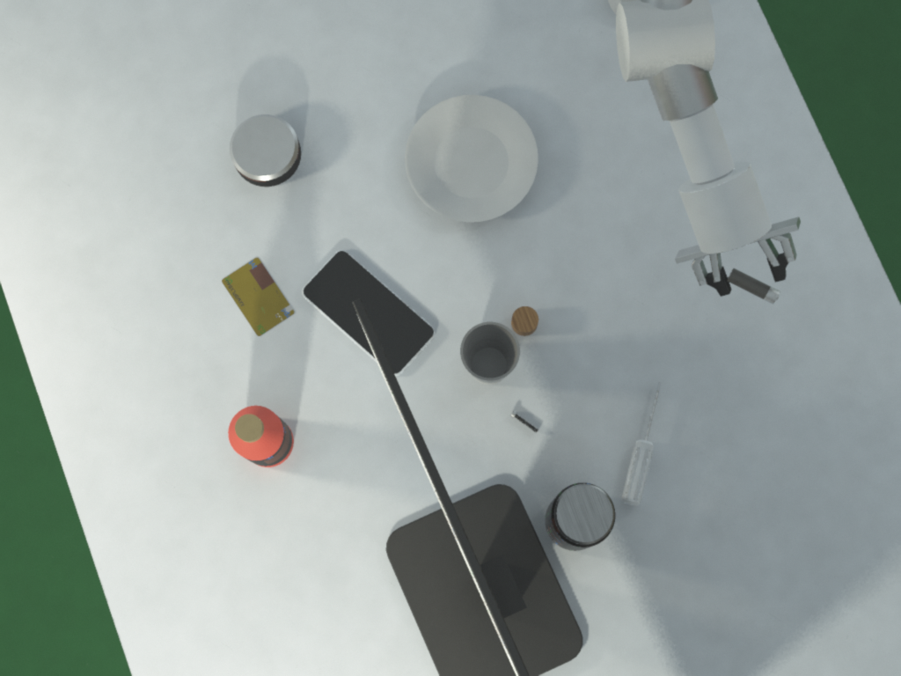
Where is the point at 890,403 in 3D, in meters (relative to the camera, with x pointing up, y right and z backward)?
(-0.078, 0.525, -1.557)

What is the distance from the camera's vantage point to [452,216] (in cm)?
158.9

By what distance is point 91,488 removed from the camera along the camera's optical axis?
5.099 feet

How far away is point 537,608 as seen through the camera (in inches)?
59.40

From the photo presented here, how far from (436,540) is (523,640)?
0.497 feet

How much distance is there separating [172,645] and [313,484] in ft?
0.810

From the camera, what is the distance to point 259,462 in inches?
58.83

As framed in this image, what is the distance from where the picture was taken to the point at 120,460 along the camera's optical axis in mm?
1560

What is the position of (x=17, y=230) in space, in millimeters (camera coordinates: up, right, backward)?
(134, -537, -1616)

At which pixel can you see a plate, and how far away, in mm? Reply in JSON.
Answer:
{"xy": [471, 158], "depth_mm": 1620}

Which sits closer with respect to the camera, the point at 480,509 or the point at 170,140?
the point at 480,509

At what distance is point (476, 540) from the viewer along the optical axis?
1.525 meters

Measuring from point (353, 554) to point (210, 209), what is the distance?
0.461 metres

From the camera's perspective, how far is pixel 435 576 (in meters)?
1.518

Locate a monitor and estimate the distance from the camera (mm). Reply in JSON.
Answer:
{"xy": [451, 584], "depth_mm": 1516}

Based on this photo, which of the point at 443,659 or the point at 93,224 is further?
the point at 93,224

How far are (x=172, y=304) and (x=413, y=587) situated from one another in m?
0.452

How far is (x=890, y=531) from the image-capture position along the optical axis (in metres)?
1.529
